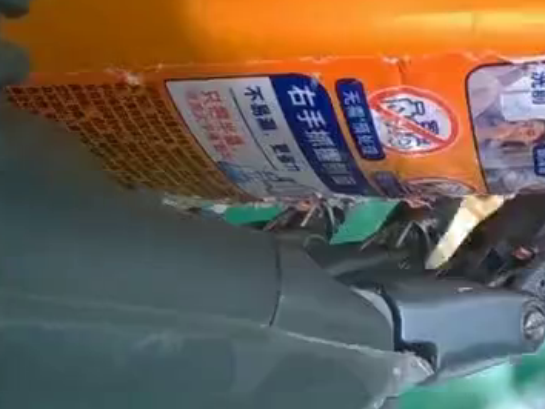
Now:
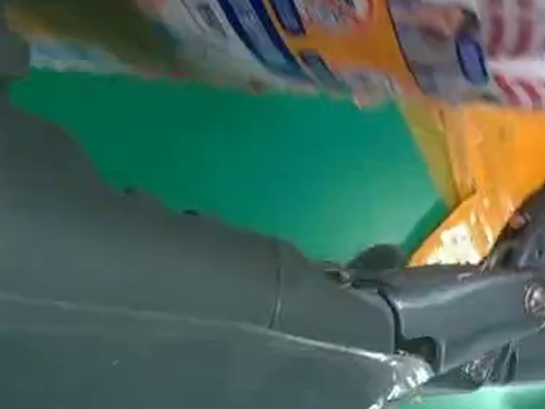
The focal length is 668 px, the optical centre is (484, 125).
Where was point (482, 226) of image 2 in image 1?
out of view
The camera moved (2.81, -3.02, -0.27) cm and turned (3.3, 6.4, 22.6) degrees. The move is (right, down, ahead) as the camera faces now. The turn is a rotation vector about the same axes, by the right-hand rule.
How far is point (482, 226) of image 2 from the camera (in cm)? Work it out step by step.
Match in image 1: out of view, so can't triangulate
Depth by eye ≈ 48.6 cm
